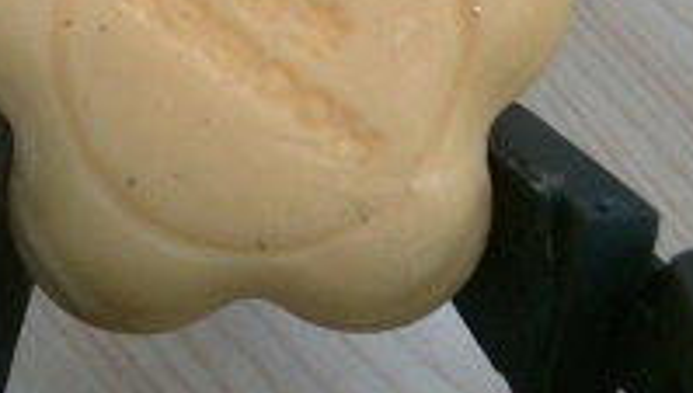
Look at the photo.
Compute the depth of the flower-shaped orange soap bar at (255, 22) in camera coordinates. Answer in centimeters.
about 6.7 centimeters

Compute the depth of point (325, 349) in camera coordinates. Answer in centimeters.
about 17.5 centimeters

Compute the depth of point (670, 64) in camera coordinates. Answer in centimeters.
about 19.4 centimeters

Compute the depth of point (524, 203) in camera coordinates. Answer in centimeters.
about 8.0 centimeters

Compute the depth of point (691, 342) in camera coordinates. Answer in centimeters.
about 7.0 centimeters

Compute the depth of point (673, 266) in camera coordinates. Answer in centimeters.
about 7.6 centimeters

